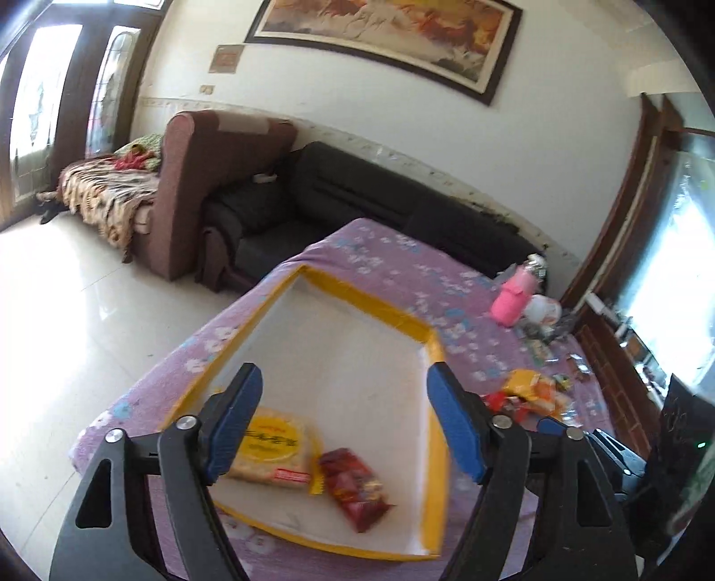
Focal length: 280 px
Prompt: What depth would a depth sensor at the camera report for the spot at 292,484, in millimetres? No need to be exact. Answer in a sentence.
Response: The image puts the spot at 292,484 at a depth of 170 millimeters.

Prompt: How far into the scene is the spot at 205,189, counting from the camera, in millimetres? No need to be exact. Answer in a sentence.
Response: Looking through the camera, the spot at 205,189 is about 1177 millimeters away.

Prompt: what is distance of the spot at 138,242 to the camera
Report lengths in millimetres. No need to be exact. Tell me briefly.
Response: The spot at 138,242 sits 1232 millimeters from the camera.

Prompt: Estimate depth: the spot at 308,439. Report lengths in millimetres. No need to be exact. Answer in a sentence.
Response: The camera is separated from the spot at 308,439 by 211 millimeters.

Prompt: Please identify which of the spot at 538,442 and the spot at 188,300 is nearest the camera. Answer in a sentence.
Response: Comparing the spot at 538,442 with the spot at 188,300, the nearer to the camera is the spot at 538,442.

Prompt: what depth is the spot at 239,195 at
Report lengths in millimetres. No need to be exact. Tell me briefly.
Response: The depth at the spot at 239,195 is 1279 millimeters.

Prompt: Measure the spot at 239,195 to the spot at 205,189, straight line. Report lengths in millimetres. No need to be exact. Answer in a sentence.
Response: Measured point to point, the spot at 239,195 and the spot at 205,189 are 184 millimeters apart.

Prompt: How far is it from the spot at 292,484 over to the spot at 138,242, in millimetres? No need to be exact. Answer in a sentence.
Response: The estimated distance from the spot at 138,242 to the spot at 292,484 is 1610 millimeters.

